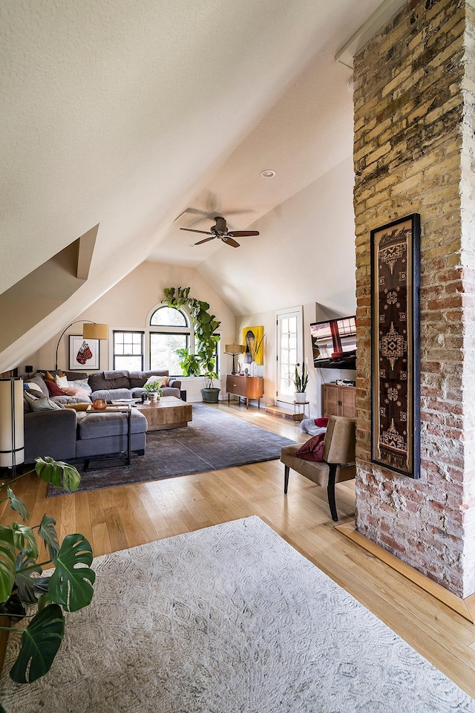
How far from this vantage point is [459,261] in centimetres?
180

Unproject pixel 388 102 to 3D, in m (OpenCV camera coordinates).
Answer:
(0.99, -1.66, 2.21)

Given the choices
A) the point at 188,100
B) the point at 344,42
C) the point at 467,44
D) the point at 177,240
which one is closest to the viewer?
the point at 188,100

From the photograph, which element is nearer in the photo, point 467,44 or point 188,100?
point 188,100

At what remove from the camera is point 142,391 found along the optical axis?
22.3 feet

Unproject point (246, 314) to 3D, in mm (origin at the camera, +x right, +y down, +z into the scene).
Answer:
(250, -1130, 9094)

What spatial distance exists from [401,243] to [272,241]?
4.13 meters

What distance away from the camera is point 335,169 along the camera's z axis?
412 centimetres

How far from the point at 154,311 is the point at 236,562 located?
7.24 meters

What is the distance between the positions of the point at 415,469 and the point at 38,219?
2212 mm

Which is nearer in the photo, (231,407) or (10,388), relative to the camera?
(10,388)

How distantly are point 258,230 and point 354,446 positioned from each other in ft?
14.5

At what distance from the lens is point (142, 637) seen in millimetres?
1632

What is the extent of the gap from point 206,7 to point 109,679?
2302 millimetres

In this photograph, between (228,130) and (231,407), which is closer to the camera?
(228,130)

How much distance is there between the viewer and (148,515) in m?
2.85

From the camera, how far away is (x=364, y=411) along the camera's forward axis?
97.0 inches

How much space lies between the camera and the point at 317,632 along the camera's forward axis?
5.42 feet

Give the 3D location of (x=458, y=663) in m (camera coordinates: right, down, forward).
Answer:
(0.98, 1.36, 1.50)

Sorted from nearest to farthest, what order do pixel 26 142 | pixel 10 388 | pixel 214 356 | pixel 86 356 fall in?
pixel 26 142, pixel 10 388, pixel 86 356, pixel 214 356

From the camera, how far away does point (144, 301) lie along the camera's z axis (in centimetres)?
851

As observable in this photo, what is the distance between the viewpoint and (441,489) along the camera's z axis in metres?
1.91

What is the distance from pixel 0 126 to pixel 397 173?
2281mm
